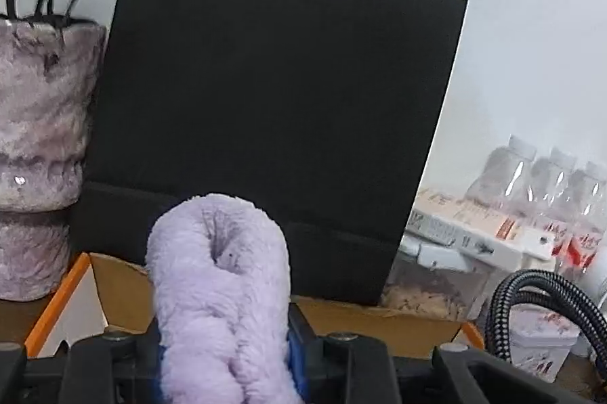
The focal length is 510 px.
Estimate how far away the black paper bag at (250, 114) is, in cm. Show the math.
Actual span ~ 25.4 cm
Endpoints: (99, 80), (427, 155)
Apparent span = sqrt((427 - 99)**2 + (155 - 80)**2) = 336 px
Distance from the camera = focal length * actual span / apparent span = 510 * 25.4 / 336 = 38.6 cm
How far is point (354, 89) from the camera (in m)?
0.359
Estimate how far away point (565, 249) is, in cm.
48.8
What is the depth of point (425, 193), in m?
0.477
